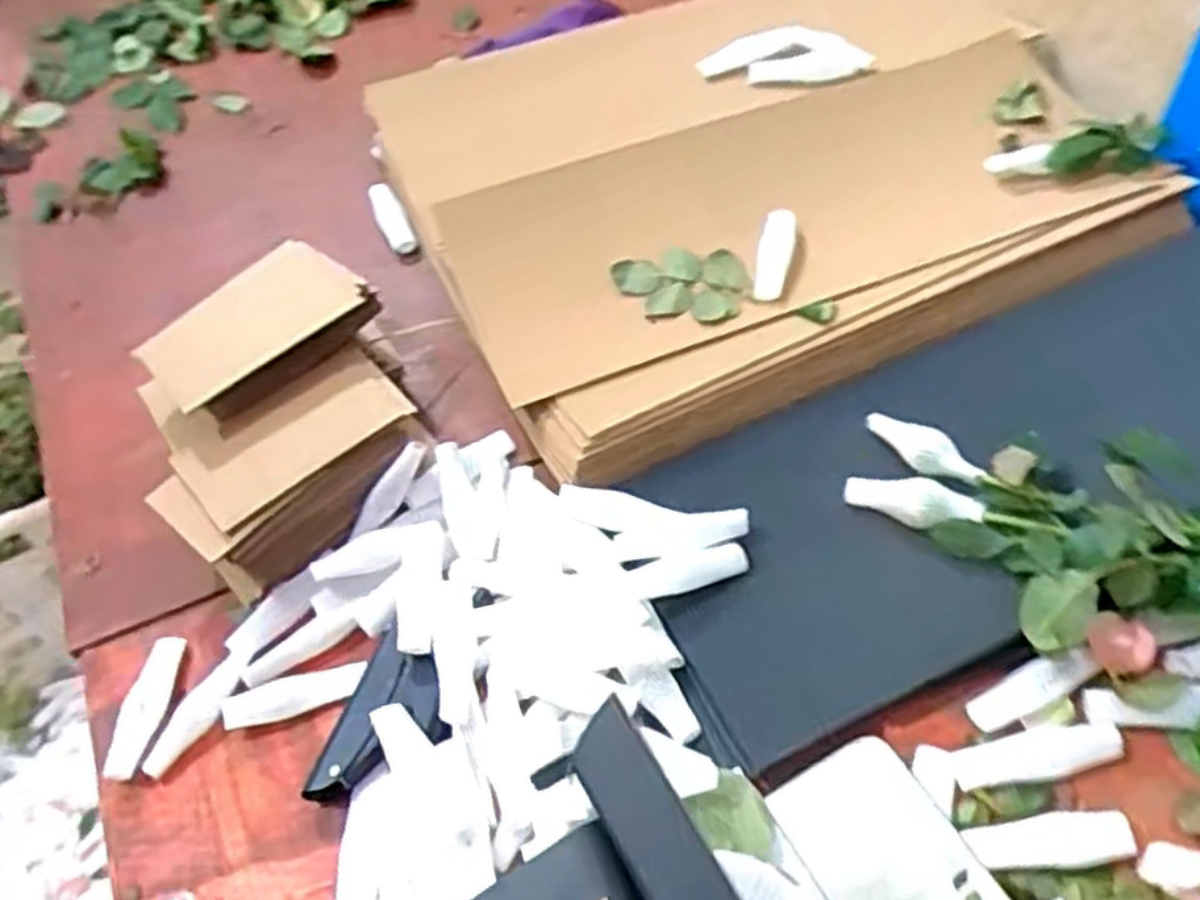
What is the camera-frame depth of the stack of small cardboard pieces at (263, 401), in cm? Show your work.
Edge pixels: (152, 510), (386, 339)
Actual span parallel to the image plane ≈ 20.6 cm
Apparent span = √((386 − 152)² + (510 − 339)²) = 290 px
Focal length ≈ 970 px
Distance = focal length × actual span / apparent span = 970 × 20.6 / 290 = 68.9 cm
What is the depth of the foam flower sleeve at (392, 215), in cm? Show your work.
Edge pixels: (376, 183), (407, 256)
Actual span parallel to the image plane ≈ 7.3 cm
Apparent span = √((407 − 376)² + (256 − 183)²) = 79 px
Distance = focal length × actual span / apparent span = 970 × 7.3 / 79 = 89.6 cm
